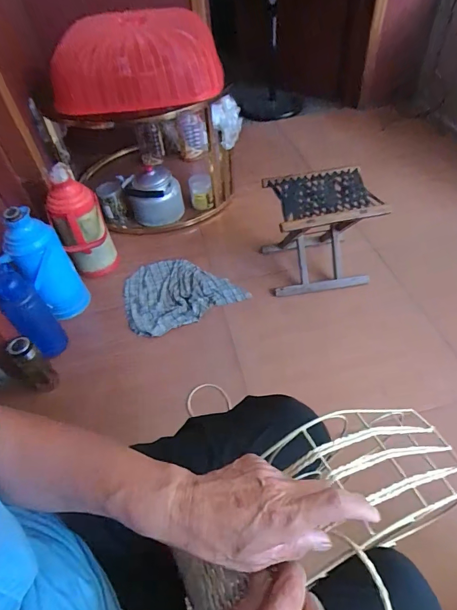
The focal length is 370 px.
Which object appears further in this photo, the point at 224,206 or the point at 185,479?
the point at 224,206

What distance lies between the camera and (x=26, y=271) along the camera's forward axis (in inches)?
40.64

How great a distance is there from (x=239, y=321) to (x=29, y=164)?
82.8cm

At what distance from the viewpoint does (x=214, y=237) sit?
4.624 ft

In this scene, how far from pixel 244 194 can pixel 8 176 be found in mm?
823

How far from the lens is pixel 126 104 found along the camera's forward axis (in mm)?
1197

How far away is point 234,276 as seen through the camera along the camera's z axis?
1316 mm

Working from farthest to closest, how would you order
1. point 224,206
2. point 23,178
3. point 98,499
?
1. point 224,206
2. point 23,178
3. point 98,499

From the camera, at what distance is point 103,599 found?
1.177ft

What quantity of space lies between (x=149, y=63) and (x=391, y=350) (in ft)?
3.610

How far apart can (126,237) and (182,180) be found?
38.0 centimetres

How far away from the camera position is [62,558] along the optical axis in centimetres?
37.2

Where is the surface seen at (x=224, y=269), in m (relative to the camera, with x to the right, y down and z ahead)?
(-0.014, -0.131, 1.339)

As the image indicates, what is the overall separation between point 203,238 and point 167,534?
120.1 cm

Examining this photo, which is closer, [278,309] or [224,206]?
[278,309]

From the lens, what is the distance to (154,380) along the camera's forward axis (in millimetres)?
1046

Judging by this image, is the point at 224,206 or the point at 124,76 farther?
the point at 224,206

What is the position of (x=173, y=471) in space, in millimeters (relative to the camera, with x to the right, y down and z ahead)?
(-52, 156, 345)

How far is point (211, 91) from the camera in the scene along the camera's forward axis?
1.217 meters

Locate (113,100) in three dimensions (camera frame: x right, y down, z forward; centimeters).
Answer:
(-37.8, -67.2, 120.6)

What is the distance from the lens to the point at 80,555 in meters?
0.386

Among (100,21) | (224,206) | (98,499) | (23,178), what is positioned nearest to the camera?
(98,499)

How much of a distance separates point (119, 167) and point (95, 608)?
1.697 m
